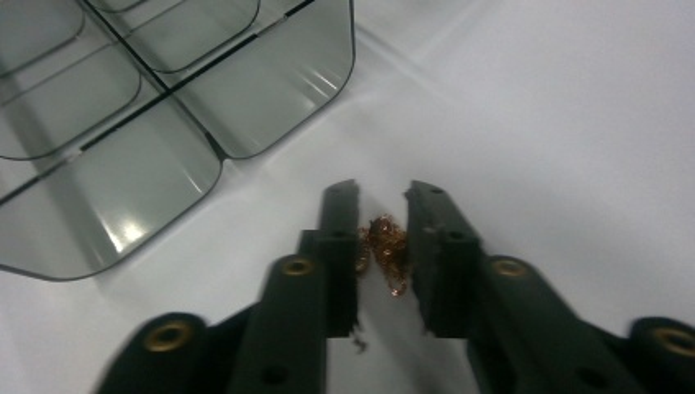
camera proximity point (335, 263) vs point (571, 230) = point (335, 263)
d(point (197, 110), point (251, 202)) = 4.9 centimetres
point (197, 110) depth estimate = 14.2 centimetres
depth to point (118, 261) = 11.7 centimetres
point (179, 320) depth value = 6.1 centimetres
depth of point (251, 202) = 12.3 centimetres
